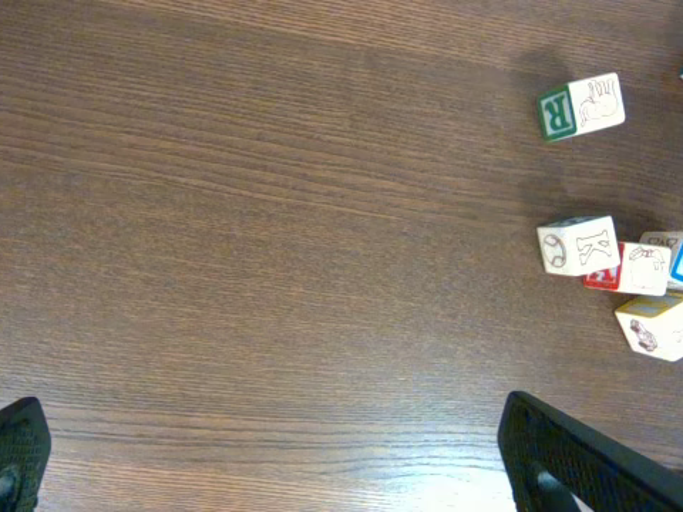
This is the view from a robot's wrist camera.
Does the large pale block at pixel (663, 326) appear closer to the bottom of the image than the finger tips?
No.
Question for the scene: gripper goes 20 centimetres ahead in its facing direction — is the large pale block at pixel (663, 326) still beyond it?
No.
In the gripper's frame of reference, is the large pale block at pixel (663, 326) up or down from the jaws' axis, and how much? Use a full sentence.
The up/down move of the end effector in its own frame that lines it up with the large pale block at pixel (663, 326) is 8.8 centimetres down.
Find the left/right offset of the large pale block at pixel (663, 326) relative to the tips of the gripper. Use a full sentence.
The off-center distance of the large pale block at pixel (663, 326) from the gripper centerline is 23.5 centimetres right.
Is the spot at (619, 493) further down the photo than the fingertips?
Yes.
